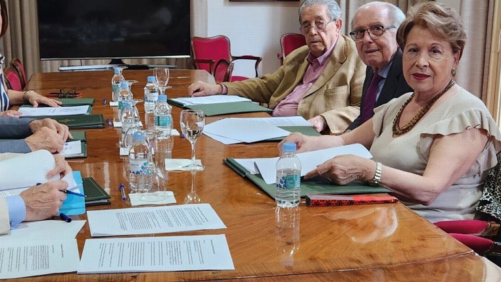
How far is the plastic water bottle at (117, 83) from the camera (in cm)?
317.2
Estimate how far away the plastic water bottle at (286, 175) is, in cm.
143.9
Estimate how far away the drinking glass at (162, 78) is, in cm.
351.4
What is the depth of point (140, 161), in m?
1.608
